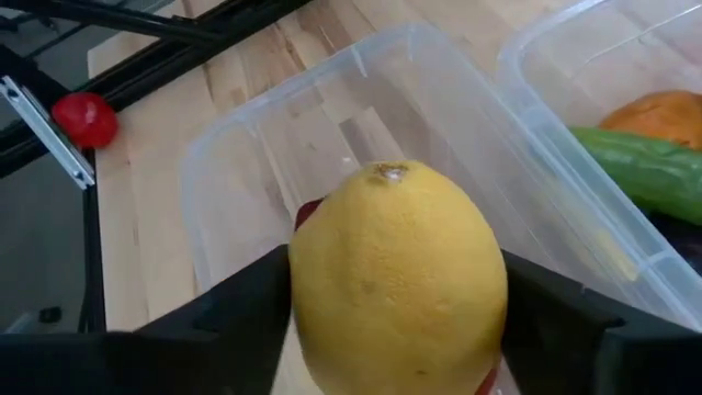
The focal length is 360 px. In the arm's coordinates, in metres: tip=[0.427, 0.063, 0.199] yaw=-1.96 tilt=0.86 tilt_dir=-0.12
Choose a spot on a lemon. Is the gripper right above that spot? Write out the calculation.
Lemon: at (395, 296)
Spot straight below the gripper: (393, 259)
Offset right in the picture ≈ 0.006 m
Offset up in the picture ≈ -0.017 m
Picture right, in the arm's axes = (cos(yaw), sin(yaw)) = (cos(-1.96), sin(-1.96)) = (-0.379, -0.925)
Picture up, in the arm's axes = (-sin(yaw), cos(yaw)) = (0.925, -0.379)
Move = offset right × picture right + offset up × picture up = 0.006 × (-0.379, -0.925) + (-0.017) × (0.925, -0.379) = (-0.018, 0.001) m
Target = tip + move = (0.427, 0.063) + (-0.018, 0.001) = (0.409, 0.064) m
Length of the move = √((-0.018)² + 0.001²) = 0.018 m
Lined up (within 0.02 m)? 0.018 < 0.02, so yes
